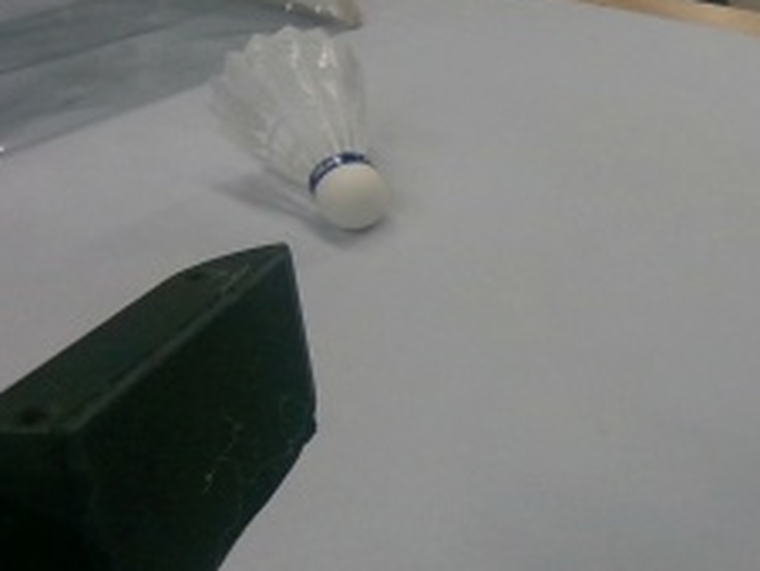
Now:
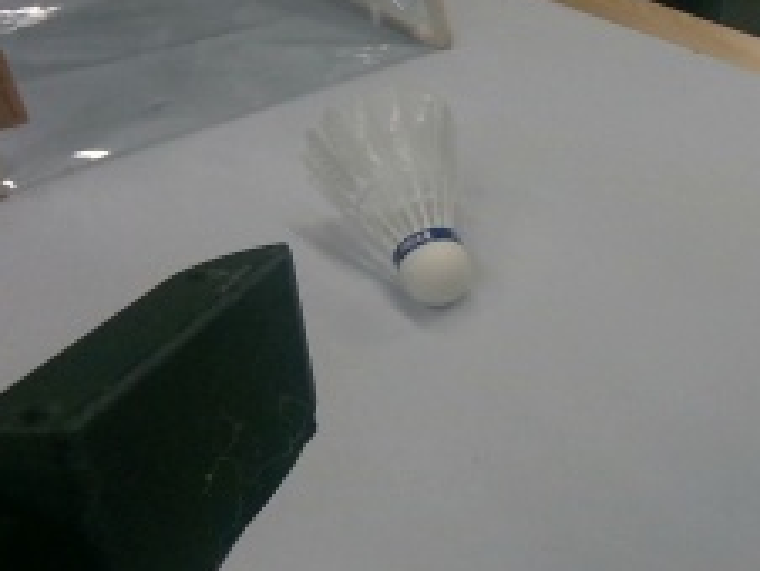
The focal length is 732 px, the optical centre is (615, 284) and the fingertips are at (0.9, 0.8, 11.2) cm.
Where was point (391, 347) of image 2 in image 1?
[313, 272]
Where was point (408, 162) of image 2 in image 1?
[312, 95]
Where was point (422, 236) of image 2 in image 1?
[332, 161]
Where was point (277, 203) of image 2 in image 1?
[196, 168]
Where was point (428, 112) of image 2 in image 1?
[331, 53]
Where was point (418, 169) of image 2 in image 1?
[324, 101]
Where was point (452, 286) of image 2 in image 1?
[369, 209]
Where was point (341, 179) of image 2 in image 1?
[249, 120]
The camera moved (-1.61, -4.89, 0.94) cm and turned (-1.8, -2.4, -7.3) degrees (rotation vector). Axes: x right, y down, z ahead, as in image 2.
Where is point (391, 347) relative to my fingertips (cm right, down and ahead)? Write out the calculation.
Same point in image 1: (313, 272)
Lens distortion: small
Corrected for the turn = (313, 272) rotated by (1.8, 2.4, 7.3) degrees = (353, 214)
Parallax in y = 214 - 347 = -133 px
Pixels from centre = 214 - 284 = -70 px
Depth = (focal length × move down - pixels from centre × move ahead) / parallax = (732 × (-4.89) - (-70) × 0.94) / (-133) = (-3579.48 - (-65.8)) / (-133) = -3513.68 / (-133) = 26.4 cm
Right of the camera = (x - centre x) × depth / focal length = (391 - 615) × 26.4 / 732 = -8.1 cm
Down from the camera = (y - centre y) × depth / focal length = (347 - 284) × 26.4 / 732 = 2.3 cm
From the fingertips = (right, down, depth) - fingertips = (-8.1, 2.3, 26.4) - (0.9, 0.8, 11.2) = (-9.0, 1.5, 15.2) cm
Between the fingers? no
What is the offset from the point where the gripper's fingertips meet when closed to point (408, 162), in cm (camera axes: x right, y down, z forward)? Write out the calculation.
Same point in image 1: (312, 95)
Lens distortion: small
Corrected for the turn = (312, 95) rotated by (1.8, 2.4, 7.3) degrees = (372, 39)
Parallax in y = 39 - 162 = -123 px
Pixels from centre = 39 - 284 = -245 px
Depth = (focal length × move down - pixels from centre × move ahead) / parallax = (732 × (-4.89) - (-245) × 0.94) / (-123) = (-3579.48 - (-230.3)) / (-123) = -3349.18 / (-123) = 27.2 cm
Right of the camera = (x - centre x) × depth / focal length = (408 - 615) × 27.2 / 732 = -7.7 cm
Down from the camera = (y - centre y) × depth / focal length = (162 - 284) × 27.2 / 732 = -4.5 cm
From the fingertips = (right, down, depth) - fingertips = (-7.7, -4.5, 27.2) - (0.9, 0.8, 11.2) = (-8.6, -5.3, 16.0) cm
Between the fingers? no
